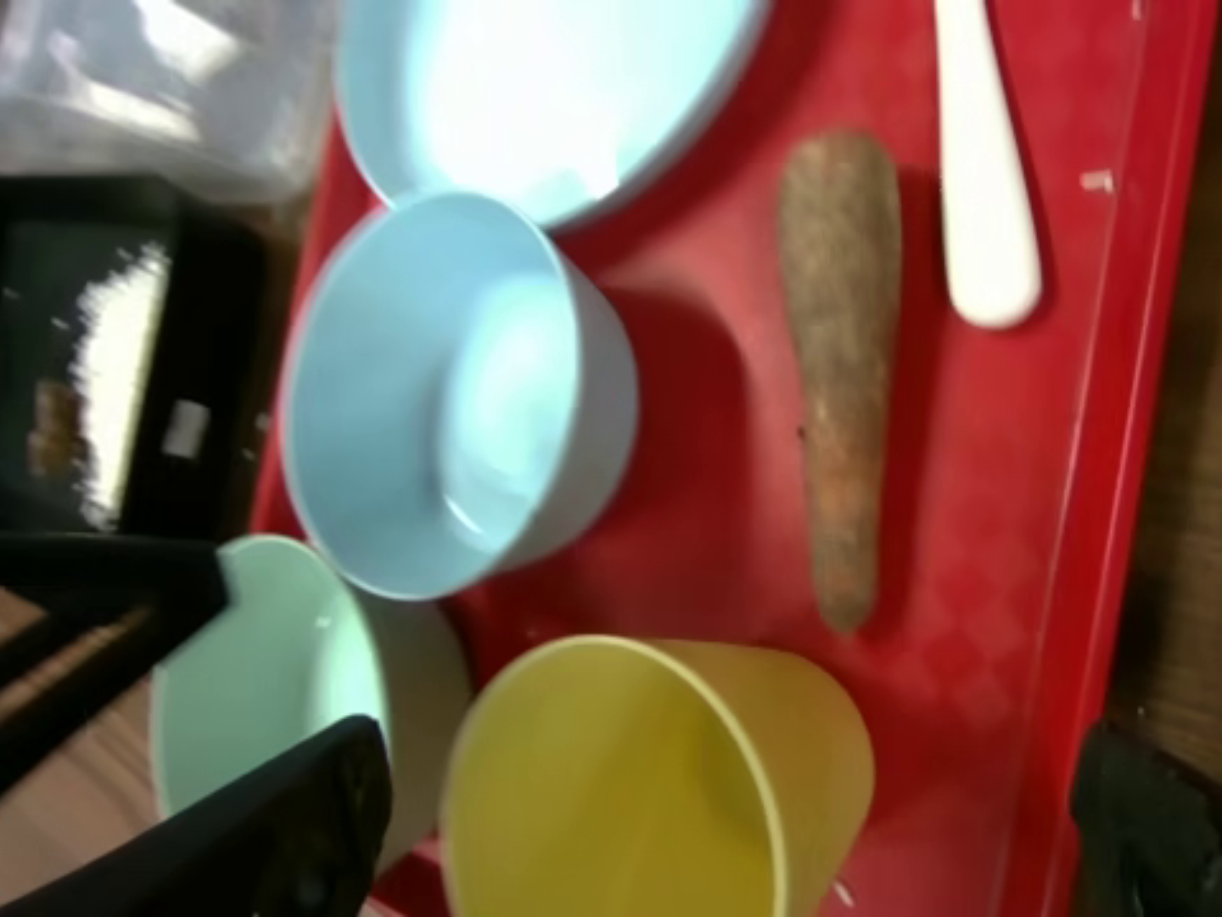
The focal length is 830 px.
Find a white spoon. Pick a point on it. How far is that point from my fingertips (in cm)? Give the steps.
Where the fingertips would meet: at (728, 760), depth ≈ 9.5 cm
White spoon: at (981, 154), depth ≈ 20.9 cm
Forward = object depth - fingertip depth = 20.9 - 9.5 = 11.4 cm
Right of the fingertips ≈ 6.4 cm
Down from the fingertips ≈ -11.1 cm
Straight-line distance = sqrt(forward^2 + right^2 + down^2) = sqrt(11.4^2 + 6.4^2 + (-11.1)^2) = 17.2 cm
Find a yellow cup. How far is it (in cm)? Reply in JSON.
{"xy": [663, 780], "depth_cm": 20.2}
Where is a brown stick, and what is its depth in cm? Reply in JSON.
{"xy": [843, 370], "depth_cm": 20.1}
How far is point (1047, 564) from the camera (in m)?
0.196
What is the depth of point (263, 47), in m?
0.325
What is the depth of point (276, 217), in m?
0.358
